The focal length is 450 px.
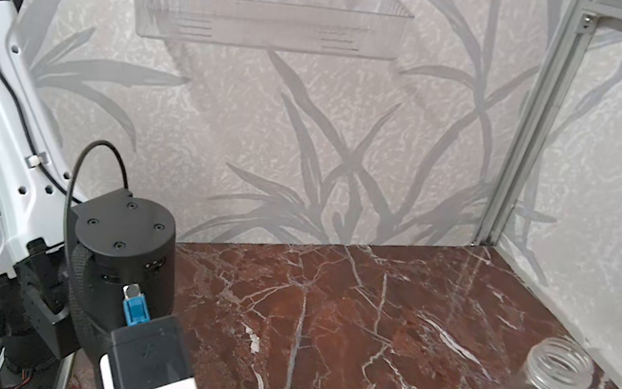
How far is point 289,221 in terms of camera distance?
0.869m

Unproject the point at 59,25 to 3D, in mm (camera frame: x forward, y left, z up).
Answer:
(630, 376, 236)

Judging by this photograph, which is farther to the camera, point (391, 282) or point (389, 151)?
point (389, 151)

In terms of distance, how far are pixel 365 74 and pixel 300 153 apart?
0.157 metres

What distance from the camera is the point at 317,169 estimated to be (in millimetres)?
831

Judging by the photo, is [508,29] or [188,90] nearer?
[188,90]

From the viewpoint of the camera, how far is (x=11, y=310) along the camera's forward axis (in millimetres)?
404

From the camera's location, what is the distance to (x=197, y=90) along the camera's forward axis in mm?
721

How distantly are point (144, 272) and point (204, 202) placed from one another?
1.935 ft

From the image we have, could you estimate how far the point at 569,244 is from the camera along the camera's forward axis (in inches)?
31.50

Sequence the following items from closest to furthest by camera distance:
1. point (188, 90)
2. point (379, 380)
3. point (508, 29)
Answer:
1. point (379, 380)
2. point (188, 90)
3. point (508, 29)

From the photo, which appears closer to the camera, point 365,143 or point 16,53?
point 16,53

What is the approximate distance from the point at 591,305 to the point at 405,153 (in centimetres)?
34.7

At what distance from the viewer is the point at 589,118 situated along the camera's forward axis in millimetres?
785

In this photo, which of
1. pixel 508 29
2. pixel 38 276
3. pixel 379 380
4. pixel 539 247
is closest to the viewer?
pixel 38 276

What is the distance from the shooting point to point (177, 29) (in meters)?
0.564

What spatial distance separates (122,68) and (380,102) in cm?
42.3

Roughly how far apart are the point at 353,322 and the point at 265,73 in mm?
384

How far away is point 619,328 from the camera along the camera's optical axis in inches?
28.03

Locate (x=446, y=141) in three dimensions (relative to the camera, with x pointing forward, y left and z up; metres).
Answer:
(0.859, -0.224, 0.082)

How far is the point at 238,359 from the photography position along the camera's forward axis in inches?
22.23

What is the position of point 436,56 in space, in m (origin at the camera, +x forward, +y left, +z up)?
(0.784, -0.185, 0.198)

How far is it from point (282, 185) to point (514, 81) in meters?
0.405
